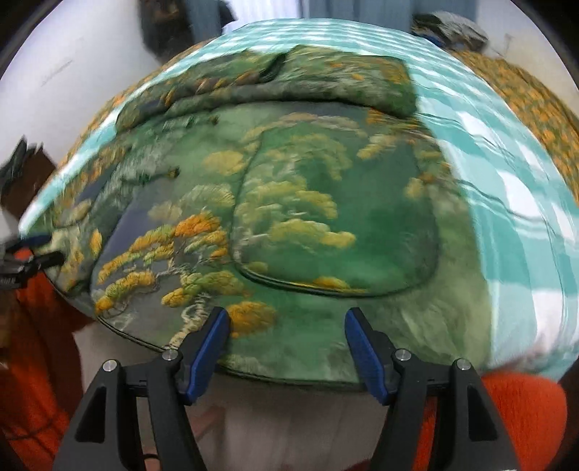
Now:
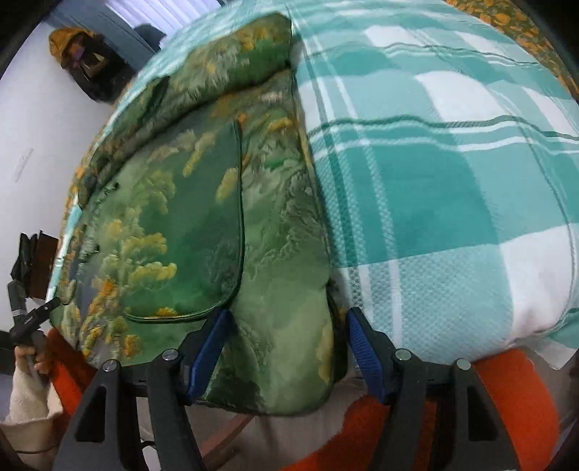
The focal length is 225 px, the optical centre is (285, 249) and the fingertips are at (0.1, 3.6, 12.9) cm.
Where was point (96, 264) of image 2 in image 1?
[172, 190]
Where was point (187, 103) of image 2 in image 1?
[336, 93]
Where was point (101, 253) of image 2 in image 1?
[187, 180]
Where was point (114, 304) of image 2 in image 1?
[209, 251]
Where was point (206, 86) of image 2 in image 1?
[360, 90]
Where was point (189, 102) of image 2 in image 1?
[340, 93]
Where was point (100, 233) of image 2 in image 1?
[184, 159]
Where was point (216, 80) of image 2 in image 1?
[370, 92]
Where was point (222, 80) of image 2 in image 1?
[376, 96]
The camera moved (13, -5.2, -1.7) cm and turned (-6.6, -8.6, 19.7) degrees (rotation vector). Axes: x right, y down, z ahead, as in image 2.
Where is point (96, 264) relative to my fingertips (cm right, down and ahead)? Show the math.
In image 1: (172, 190)
Lens distortion: too large to triangulate
Depth: about 18.6 cm
Right of the camera: about -21.3 cm
Down from the camera: about 1.6 cm
From the fingertips = (right, down, depth) - fingertips = (-21.3, 1.6, 18.6) - (0.1, 3.6, 12.9) = (-21.4, -2.0, 5.7) cm
Would the fingertips close on that exact spot? no
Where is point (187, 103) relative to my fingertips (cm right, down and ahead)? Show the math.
In image 1: (336, 93)
Lens distortion: too large to triangulate
Depth: about 18.9 cm
Right of the camera: about -10.7 cm
Down from the camera: about -15.9 cm
From the fingertips = (right, down, depth) - fingertips = (-10.7, -15.9, 18.9) - (0.1, 3.6, 12.9) = (-10.8, -19.5, 6.0) cm
Would the fingertips close on that exact spot? no
